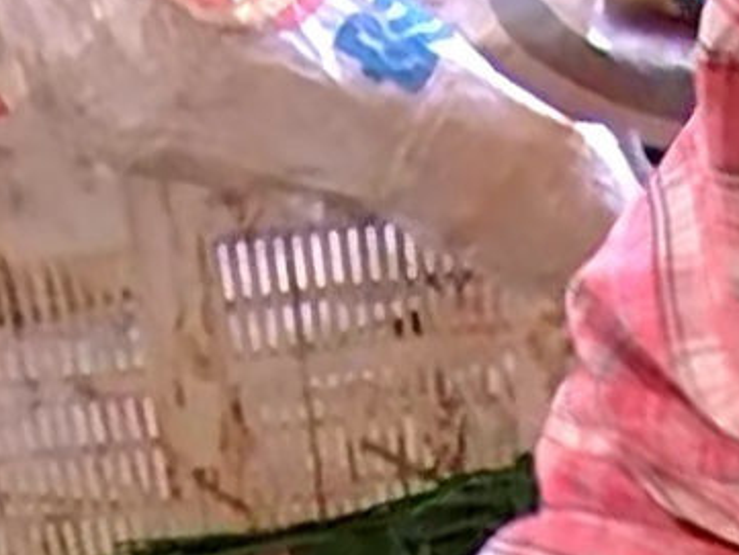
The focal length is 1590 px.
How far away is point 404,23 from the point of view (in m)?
0.71

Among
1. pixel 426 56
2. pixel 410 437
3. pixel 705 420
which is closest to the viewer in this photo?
pixel 705 420

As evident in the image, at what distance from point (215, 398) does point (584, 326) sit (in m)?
0.60

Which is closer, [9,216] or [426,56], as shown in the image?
[426,56]

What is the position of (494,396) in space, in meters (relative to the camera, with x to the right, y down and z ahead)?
(0.076, 0.072, 0.980)

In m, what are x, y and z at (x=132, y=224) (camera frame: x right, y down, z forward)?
(-0.135, -0.030, 0.902)

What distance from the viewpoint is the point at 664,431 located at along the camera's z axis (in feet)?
1.19

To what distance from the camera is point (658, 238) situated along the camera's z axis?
15.12 inches

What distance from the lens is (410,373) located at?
97.3 centimetres

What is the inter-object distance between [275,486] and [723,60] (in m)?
0.74

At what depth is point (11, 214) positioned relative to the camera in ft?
2.92

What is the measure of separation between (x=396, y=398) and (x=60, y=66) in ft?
1.13

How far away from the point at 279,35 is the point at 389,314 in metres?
0.29

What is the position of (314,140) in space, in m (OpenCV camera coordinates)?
(-0.025, -0.062, 0.715)

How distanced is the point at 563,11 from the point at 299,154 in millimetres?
138

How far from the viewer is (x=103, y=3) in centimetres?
71.1

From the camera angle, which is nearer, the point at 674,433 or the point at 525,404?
the point at 674,433

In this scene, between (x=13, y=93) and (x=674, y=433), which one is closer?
(x=674, y=433)

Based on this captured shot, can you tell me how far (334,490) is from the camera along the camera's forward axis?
101.5 cm

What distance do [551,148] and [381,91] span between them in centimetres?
8.1

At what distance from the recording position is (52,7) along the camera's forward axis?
0.72 m

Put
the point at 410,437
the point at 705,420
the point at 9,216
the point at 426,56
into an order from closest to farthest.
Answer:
the point at 705,420 → the point at 426,56 → the point at 9,216 → the point at 410,437

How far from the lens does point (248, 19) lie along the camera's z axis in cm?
70.1
